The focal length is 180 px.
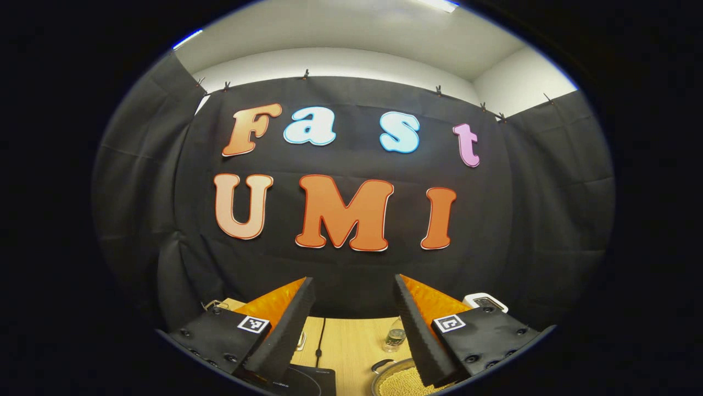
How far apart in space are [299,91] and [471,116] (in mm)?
980

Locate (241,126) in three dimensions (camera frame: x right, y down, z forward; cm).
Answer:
(-53.0, -40.7, 65.7)

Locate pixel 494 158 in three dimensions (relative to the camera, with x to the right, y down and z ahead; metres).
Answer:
(0.803, -0.267, 0.721)

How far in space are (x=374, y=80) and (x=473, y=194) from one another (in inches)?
33.25

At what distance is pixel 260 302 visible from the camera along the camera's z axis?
8.5 cm

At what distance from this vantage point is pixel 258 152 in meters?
0.66

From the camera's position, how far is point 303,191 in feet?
2.15

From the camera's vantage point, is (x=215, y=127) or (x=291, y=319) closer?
(x=291, y=319)

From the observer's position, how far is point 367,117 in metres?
0.70

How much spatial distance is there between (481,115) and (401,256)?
107.7cm

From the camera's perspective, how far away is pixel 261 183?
642 mm

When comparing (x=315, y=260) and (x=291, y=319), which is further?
(x=315, y=260)

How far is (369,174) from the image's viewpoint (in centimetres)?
67.5

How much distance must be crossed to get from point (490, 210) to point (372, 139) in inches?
28.69

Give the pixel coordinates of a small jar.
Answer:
[394, 338]

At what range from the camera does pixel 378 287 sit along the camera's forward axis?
0.67 meters

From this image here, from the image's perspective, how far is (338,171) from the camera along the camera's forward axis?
2.193ft

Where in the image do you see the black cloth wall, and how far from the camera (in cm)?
[351, 165], 67.4 cm

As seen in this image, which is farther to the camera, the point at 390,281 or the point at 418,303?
the point at 390,281
